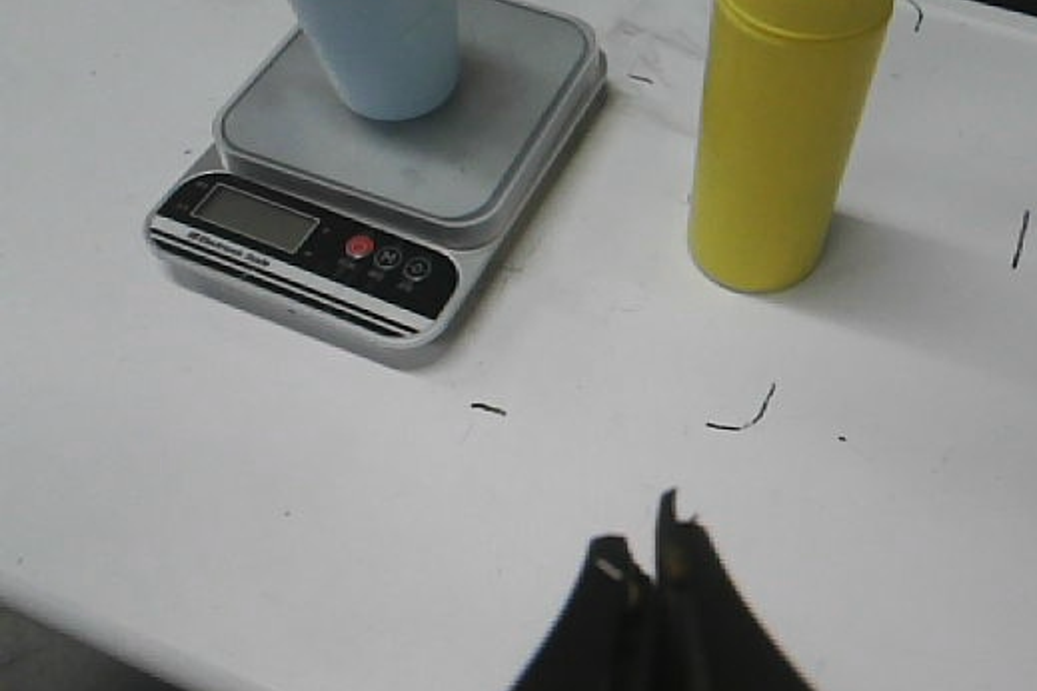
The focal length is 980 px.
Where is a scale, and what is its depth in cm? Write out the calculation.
Location: (334, 222)
Edge pixels: (254, 72), (510, 234)
Apparent size = √((510 − 254)² + (234 − 72)²) = 303 px
Real size ≈ 14.8 cm
Depth = focal length × real size ÷ apparent size = 980 × 14.8 ÷ 303 = 47.9 cm
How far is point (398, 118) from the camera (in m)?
0.445
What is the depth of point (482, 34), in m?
0.482
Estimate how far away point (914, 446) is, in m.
0.404
